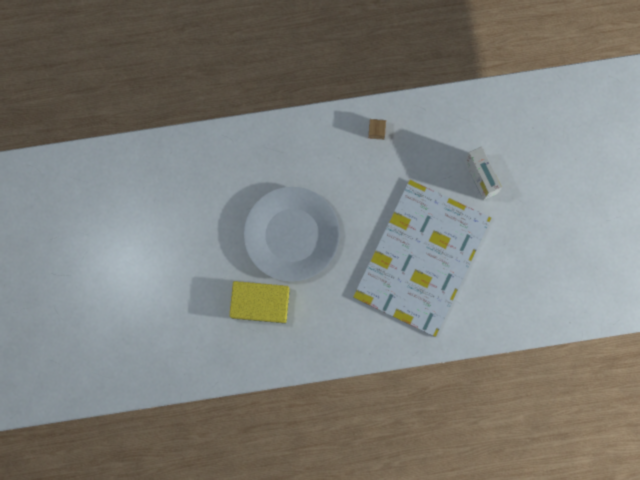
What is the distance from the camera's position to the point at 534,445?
2491 millimetres

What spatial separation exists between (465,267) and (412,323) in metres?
0.141

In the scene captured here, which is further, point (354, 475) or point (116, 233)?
point (354, 475)

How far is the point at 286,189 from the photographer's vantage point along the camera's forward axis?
1.907 meters

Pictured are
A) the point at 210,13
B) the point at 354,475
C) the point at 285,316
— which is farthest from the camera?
the point at 210,13

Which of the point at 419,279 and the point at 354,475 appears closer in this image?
the point at 419,279

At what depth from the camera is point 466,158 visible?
190.1cm

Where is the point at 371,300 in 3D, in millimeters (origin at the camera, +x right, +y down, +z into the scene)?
(94, 110, 1884)

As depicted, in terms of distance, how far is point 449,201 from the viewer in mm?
1910

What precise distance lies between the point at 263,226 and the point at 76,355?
41.3 centimetres

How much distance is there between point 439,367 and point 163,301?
0.872m

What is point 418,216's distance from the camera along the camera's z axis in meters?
1.906

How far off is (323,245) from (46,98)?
108.6 cm

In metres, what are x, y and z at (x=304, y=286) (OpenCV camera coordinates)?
(-0.028, 0.085, 1.900)

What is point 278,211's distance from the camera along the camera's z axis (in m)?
1.917

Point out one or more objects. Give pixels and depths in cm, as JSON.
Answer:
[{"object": "sponge", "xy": [259, 302], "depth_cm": 186.5}, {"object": "plate", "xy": [291, 234], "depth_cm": 191.1}]

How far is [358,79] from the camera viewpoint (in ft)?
8.650

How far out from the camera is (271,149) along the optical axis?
194.0cm
